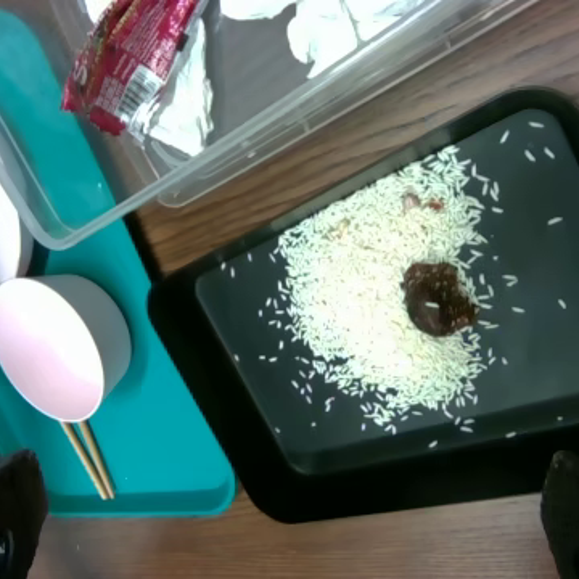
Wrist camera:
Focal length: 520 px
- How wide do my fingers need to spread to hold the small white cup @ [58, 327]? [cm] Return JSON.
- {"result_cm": 11.7}
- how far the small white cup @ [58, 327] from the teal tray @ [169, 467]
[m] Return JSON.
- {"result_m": 0.153}
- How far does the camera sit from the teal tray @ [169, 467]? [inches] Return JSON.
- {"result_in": 17.8}
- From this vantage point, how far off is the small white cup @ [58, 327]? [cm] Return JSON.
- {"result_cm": 40.9}
